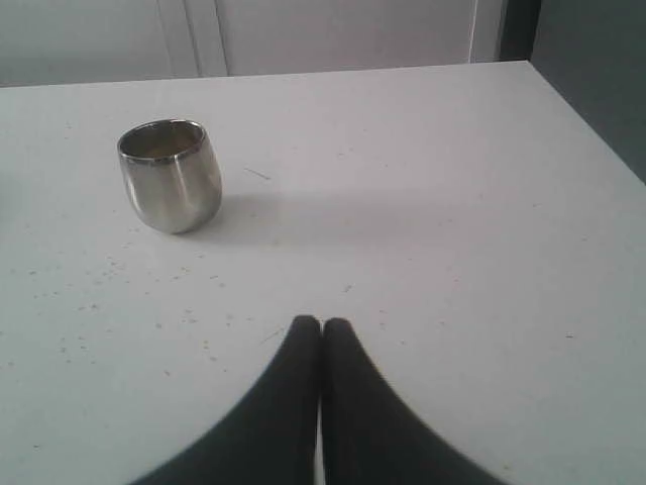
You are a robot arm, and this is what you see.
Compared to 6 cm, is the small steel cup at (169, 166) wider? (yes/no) Yes.
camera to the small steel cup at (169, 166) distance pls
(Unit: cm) Approximately 37.0 cm.
